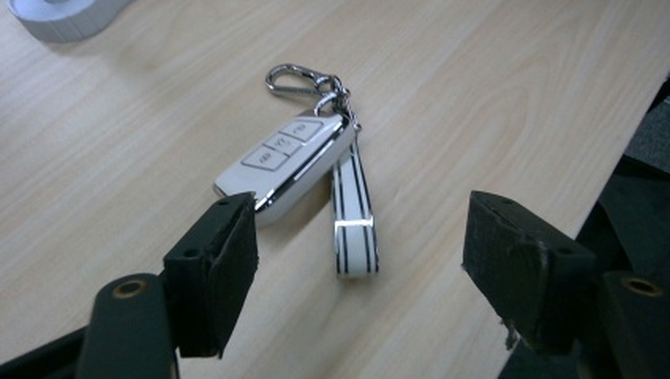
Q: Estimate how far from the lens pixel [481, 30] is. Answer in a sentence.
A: I'd estimate 22.5 cm.
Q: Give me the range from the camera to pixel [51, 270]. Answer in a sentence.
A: Pixel [51, 270] sits about 15.6 cm away.
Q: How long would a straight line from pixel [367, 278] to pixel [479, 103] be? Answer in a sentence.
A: The distance is about 12.2 cm.
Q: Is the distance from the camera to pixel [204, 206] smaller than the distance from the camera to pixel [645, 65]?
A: yes
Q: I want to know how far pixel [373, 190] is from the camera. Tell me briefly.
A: Around 17.5 cm.
